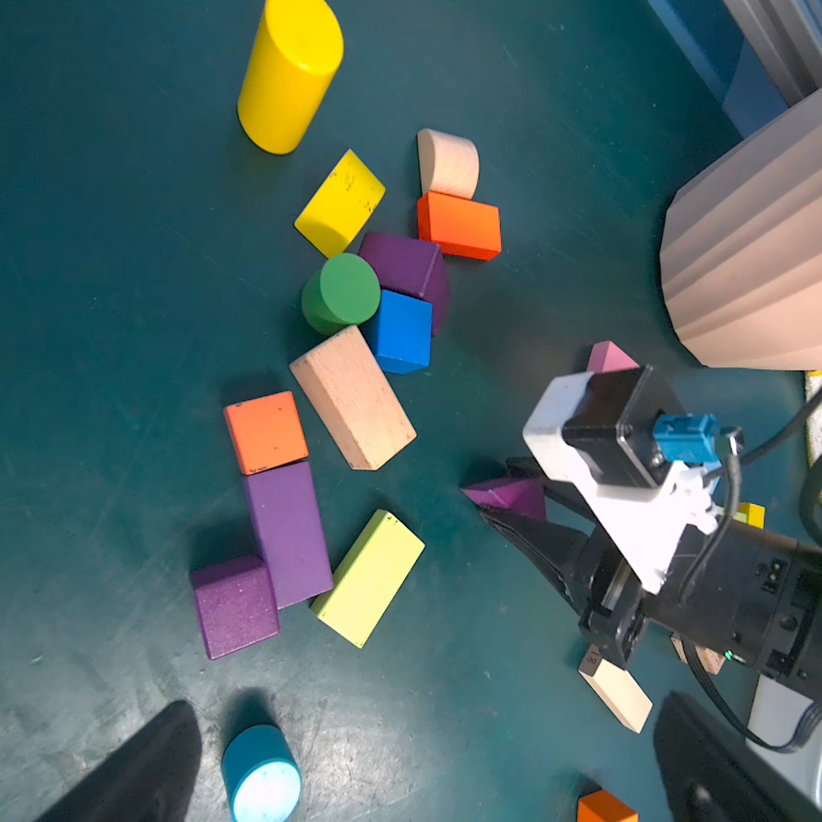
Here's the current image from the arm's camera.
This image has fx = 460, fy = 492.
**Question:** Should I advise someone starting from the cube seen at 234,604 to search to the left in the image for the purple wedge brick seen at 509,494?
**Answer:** No

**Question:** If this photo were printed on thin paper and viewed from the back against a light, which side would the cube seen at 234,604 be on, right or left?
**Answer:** Right

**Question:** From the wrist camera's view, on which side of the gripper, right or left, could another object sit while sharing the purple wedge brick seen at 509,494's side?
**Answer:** Right

